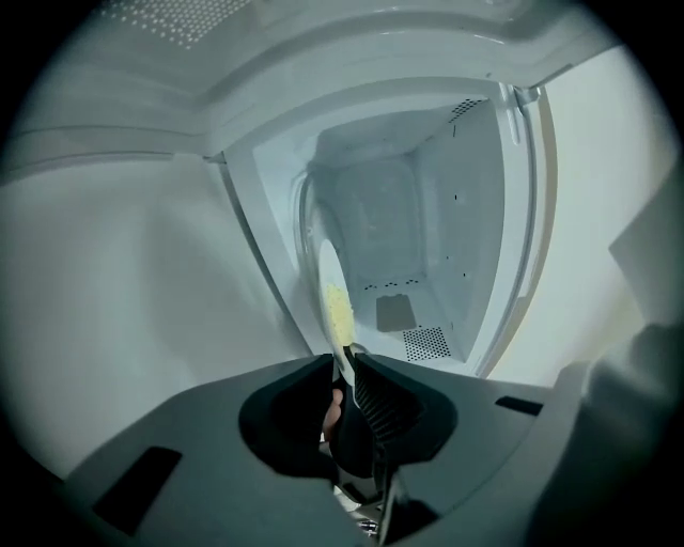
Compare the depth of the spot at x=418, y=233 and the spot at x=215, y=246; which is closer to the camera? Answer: the spot at x=215, y=246
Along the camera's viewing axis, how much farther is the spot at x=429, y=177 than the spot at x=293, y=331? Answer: around 0.052 m
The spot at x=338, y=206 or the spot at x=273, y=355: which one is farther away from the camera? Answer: the spot at x=338, y=206
